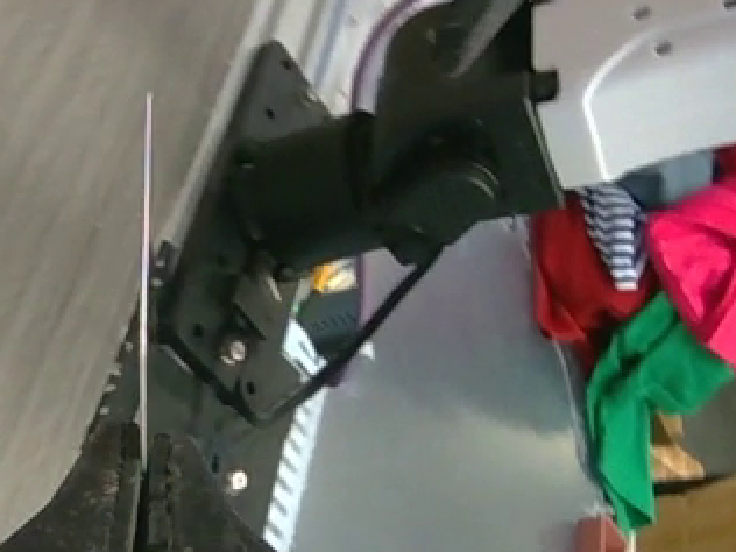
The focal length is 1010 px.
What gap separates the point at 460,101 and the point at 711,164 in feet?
1.69

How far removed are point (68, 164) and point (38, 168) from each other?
0.02 metres

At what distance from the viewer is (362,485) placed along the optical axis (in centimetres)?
51.5

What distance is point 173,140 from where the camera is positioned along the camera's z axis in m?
0.44

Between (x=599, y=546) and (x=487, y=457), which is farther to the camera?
(x=599, y=546)

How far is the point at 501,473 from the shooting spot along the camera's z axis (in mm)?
683

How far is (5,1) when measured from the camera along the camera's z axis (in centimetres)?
36.4

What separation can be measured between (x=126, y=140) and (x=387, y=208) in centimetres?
11.0

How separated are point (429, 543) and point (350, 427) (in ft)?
0.31

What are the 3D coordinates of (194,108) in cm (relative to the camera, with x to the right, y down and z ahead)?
(-8.0, -7.7, 46.2)

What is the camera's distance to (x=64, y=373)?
0.35 meters

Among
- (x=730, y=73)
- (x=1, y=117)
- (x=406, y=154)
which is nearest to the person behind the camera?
(x=1, y=117)

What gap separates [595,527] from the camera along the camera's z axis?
77.9cm

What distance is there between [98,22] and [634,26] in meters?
0.21

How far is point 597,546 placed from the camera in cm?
77.1

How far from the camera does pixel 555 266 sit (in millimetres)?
819

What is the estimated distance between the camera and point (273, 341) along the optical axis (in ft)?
1.48

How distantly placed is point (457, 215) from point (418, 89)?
0.167 ft

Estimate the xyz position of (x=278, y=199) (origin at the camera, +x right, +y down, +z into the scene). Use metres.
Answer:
(-0.040, -0.033, 0.444)

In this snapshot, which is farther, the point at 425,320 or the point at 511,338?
the point at 511,338

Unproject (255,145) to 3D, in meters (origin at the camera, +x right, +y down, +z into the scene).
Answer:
(-0.054, -0.061, 0.472)

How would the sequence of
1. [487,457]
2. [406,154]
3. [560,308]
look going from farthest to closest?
1. [560,308]
2. [487,457]
3. [406,154]

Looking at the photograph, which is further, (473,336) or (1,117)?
(473,336)
